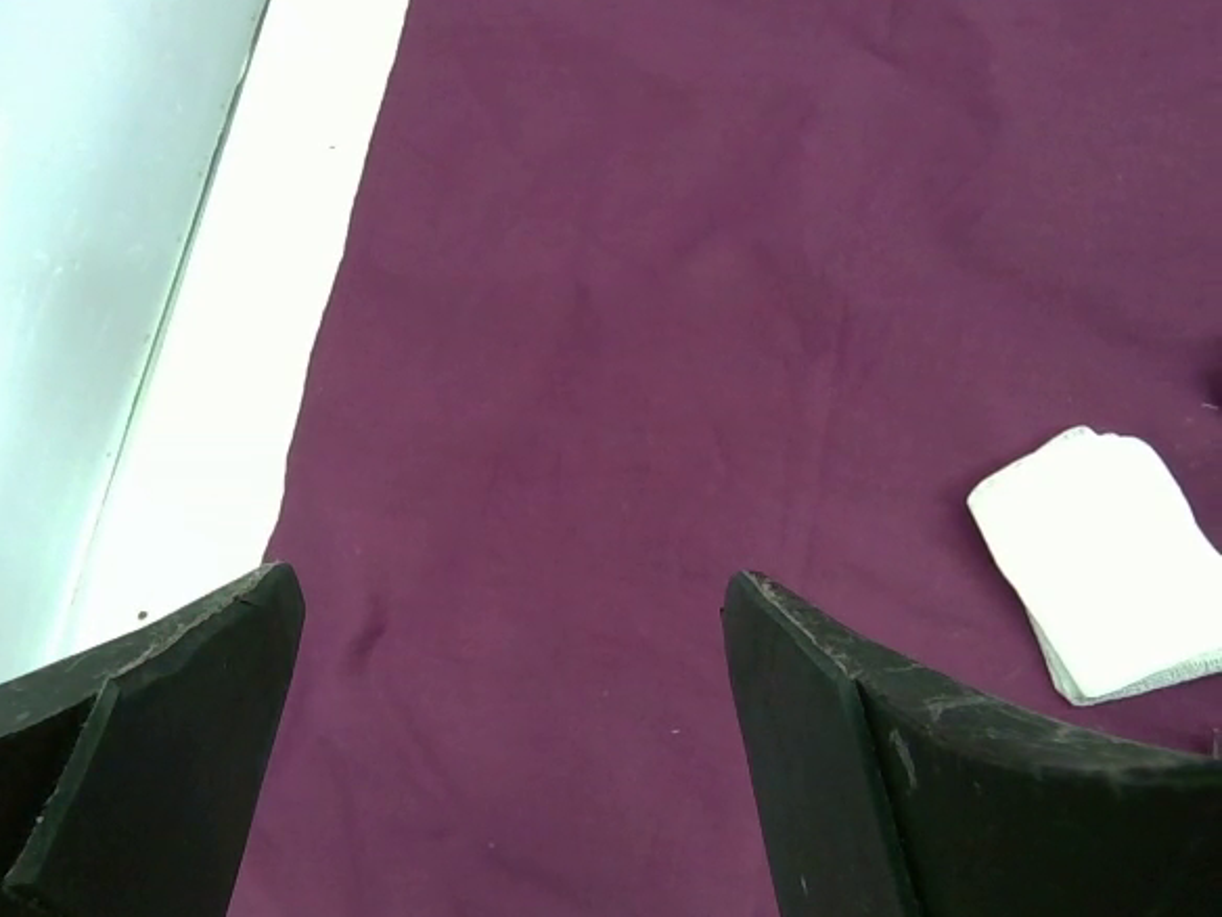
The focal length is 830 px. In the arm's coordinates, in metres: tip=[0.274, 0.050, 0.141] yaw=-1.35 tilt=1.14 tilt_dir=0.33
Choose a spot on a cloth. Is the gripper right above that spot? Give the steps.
Cloth: at (1089, 528)
Where the gripper would land: (613, 639)
Gap right in the picture: about 0.138 m
Gap up in the picture: about 0.027 m
Picture right, in the arm's axes = (cos(yaw), sin(yaw)) = (cos(-1.35), sin(-1.35)) = (0.219, -0.976)
Picture up, in the arm's axes = (-sin(yaw), cos(yaw)) = (0.976, 0.219)
Move = gap right * picture right + gap up * picture up = 0.138 * (0.219, -0.976) + 0.027 * (0.976, 0.219) = (0.057, -0.129) m
Target = tip + move = (0.274, 0.050) + (0.057, -0.129) = (0.331, -0.079) m
Length of the move = sqrt(0.057^2 + (-0.129)^2) = 0.141 m
Lined up (within 0.02 m)? 0.141 >= 0.02, so no
